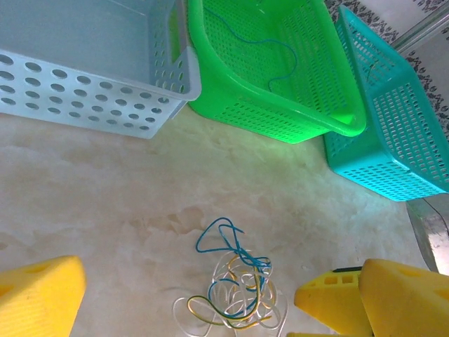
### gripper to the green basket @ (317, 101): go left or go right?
right

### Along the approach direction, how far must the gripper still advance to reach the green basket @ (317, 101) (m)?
roughly 0.357 metres

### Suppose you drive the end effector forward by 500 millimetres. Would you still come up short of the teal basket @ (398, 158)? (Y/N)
N

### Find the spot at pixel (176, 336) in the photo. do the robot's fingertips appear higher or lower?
higher

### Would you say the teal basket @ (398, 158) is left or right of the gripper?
right

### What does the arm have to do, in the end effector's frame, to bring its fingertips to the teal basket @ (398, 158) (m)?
0.225 metres to the right, 0.067 metres down, 0.253 metres forward

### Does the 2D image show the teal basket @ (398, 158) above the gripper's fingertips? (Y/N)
Y

